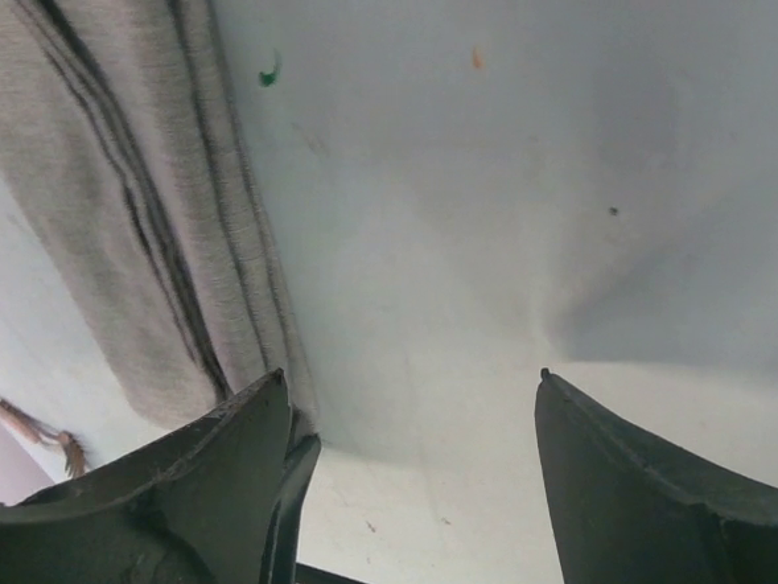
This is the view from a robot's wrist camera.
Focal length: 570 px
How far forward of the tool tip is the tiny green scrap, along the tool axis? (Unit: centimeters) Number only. 6.7
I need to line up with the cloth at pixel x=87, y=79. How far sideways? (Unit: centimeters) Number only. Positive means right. -10.2
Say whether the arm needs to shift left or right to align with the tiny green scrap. left
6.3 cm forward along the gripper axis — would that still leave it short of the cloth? Yes.
